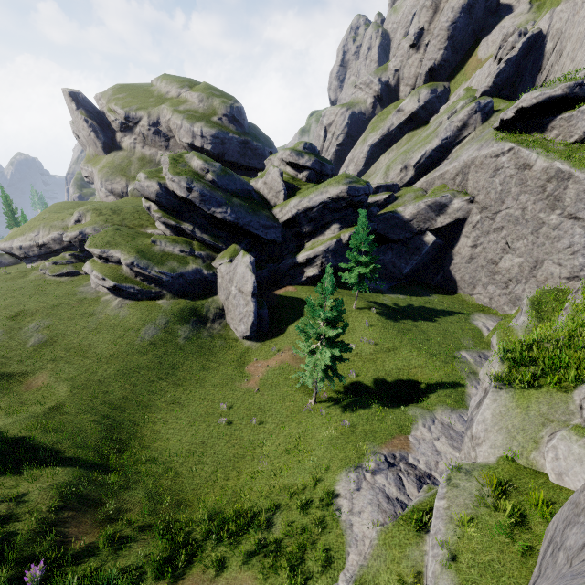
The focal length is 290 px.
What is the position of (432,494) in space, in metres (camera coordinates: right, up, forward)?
(5.62, -8.07, 11.71)

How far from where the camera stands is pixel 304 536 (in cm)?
1212

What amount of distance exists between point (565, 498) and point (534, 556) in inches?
78.2

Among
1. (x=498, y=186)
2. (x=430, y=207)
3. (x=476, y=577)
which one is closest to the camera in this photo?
(x=476, y=577)

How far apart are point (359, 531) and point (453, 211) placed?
3625 centimetres

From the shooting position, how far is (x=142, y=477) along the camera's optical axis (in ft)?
56.9

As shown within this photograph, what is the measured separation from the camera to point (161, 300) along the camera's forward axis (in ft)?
108

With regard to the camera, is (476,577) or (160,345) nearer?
(476,577)

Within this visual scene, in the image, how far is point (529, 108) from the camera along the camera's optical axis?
31.0m

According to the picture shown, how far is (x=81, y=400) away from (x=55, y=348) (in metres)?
7.43

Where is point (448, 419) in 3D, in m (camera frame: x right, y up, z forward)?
(9.84, -7.99, 18.47)

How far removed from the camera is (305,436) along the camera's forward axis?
19.3 m

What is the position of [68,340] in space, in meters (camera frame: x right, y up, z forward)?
(-20.83, -4.46, 27.16)

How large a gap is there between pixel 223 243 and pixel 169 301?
9.80 metres

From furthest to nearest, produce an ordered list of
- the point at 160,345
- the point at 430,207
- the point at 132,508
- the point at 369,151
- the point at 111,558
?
the point at 369,151 > the point at 430,207 > the point at 160,345 > the point at 132,508 > the point at 111,558

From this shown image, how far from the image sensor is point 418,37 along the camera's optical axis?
62.5 metres

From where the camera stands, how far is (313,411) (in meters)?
21.4

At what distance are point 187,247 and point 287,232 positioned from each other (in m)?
12.6

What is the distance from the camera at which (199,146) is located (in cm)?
5262

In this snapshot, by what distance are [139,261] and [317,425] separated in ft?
84.9

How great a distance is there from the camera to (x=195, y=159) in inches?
1374

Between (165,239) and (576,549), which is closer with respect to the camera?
(576,549)
